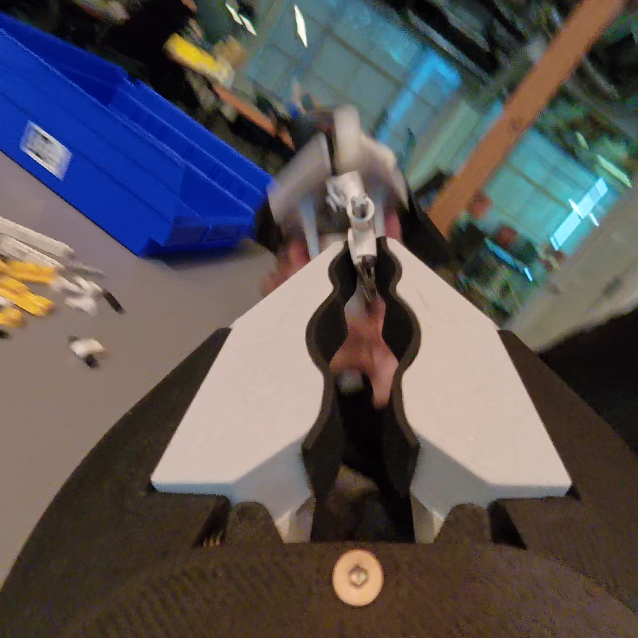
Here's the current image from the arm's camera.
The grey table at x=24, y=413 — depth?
232 millimetres.

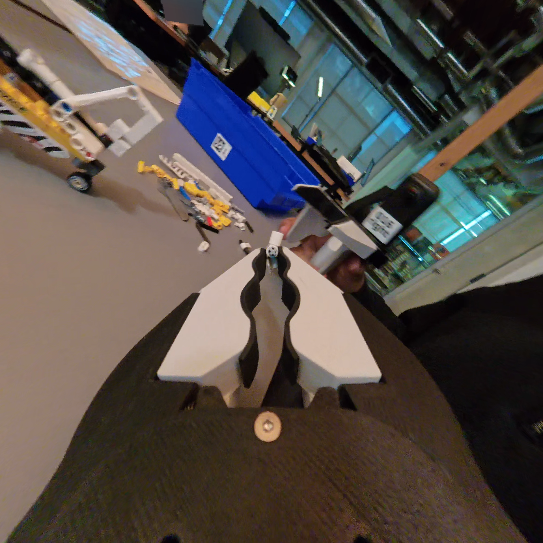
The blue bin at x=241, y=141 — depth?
409 millimetres.

